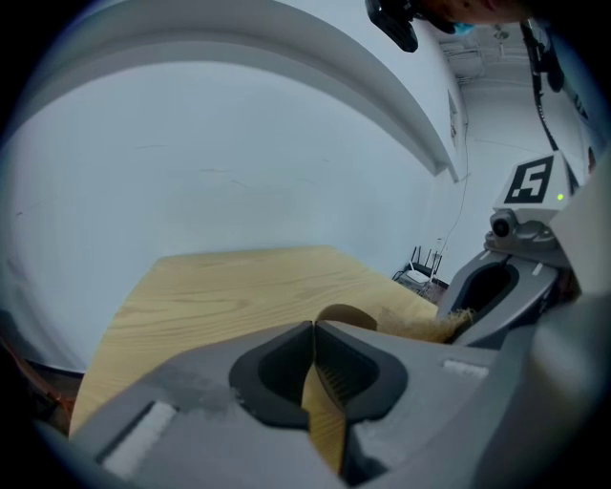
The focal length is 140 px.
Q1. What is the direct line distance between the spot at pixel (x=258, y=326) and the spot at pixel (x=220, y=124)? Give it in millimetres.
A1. 464 mm

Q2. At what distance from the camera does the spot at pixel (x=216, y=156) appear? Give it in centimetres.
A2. 30.0 cm

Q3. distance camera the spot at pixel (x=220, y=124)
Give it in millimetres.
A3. 271 mm

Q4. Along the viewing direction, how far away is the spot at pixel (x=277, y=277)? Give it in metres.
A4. 0.311 m

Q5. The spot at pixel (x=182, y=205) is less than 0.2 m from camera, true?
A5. no

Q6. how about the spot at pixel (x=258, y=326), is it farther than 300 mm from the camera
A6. no

